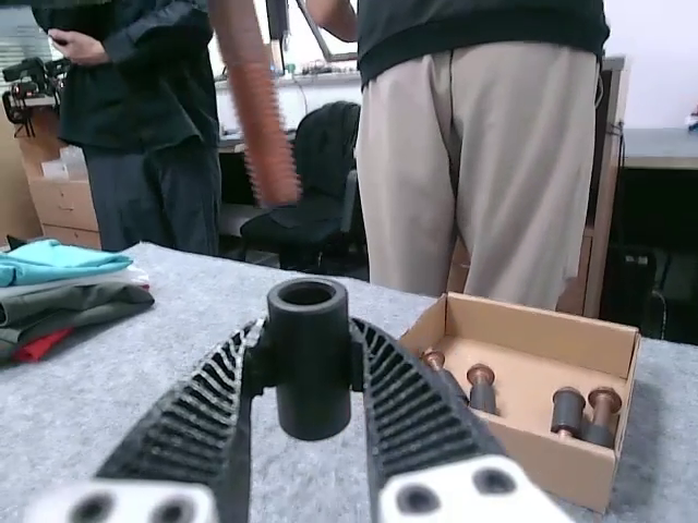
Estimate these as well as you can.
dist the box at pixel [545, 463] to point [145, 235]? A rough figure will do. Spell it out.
one hundred twenty-three centimetres

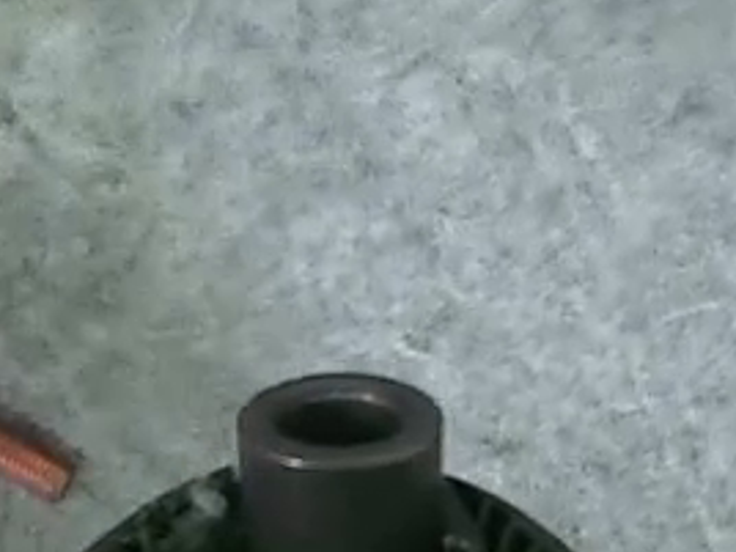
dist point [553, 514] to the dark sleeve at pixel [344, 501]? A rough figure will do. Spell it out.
fourteen centimetres

